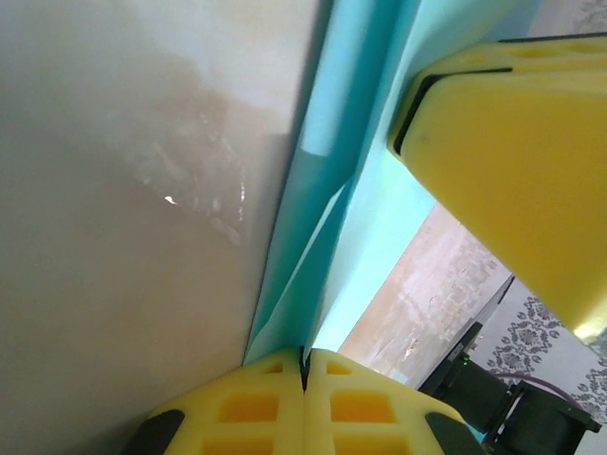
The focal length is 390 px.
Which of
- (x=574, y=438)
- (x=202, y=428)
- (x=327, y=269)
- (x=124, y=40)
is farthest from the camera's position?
(x=574, y=438)

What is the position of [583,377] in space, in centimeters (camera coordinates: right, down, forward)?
(46.8, 25.0, 64.4)

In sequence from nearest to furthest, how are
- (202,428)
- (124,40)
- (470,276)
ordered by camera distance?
1. (124,40)
2. (202,428)
3. (470,276)

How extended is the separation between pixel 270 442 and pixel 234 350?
22 mm

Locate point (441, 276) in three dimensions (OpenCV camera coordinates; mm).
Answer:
(67, 24, 190)

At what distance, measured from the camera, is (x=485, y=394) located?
16.64 inches

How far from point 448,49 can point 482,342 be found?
2.590 ft

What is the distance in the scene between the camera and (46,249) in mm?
38

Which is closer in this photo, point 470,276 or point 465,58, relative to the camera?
point 465,58

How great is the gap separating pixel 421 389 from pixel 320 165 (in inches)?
15.71

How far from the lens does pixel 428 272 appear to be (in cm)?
16.6

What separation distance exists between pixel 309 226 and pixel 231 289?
17 millimetres

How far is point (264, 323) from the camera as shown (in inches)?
3.05

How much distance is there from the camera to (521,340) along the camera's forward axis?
0.701 m

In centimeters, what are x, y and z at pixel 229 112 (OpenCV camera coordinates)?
(-0.9, -1.4, 4.7)

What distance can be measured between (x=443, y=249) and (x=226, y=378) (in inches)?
4.70

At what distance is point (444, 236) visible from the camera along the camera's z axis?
0.157 m

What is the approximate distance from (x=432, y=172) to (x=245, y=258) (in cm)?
3.3

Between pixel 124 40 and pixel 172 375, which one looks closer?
pixel 124 40

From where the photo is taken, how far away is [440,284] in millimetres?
197

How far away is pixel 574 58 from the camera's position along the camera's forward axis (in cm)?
6.6

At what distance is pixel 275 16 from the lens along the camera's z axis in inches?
1.79

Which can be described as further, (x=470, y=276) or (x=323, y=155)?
(x=470, y=276)
